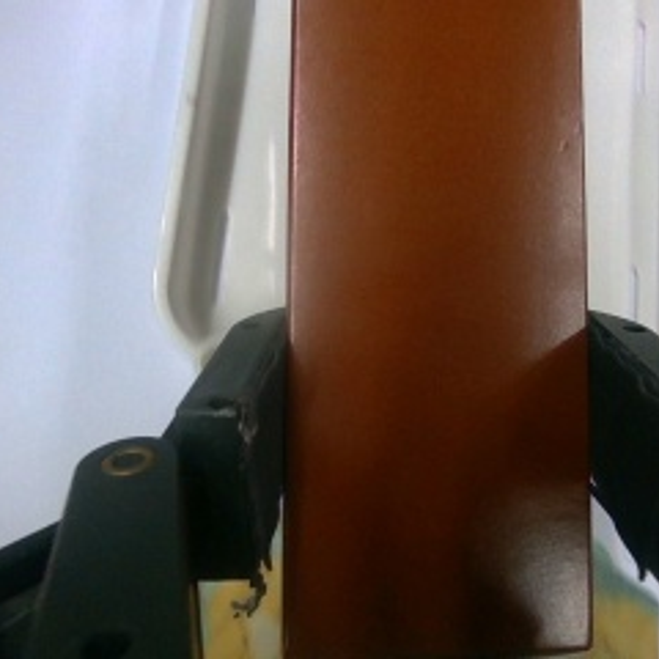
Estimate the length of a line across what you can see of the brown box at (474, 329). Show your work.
Actual size ≈ 4.0 cm
Endpoints: (292, 329), (583, 329)
Apparent size = 583 - 292 = 291 px
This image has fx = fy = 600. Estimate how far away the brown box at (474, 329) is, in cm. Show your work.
Depth = focal length * actual size / apparent size = 600 * 4.0 / 291 = 8.2 cm
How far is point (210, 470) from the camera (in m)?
0.07
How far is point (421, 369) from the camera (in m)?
0.08
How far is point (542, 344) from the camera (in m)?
0.08
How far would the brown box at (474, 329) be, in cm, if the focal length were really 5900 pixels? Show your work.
Depth = focal length * actual size / apparent size = 5900 * 4.0 / 291 = 81.1 cm
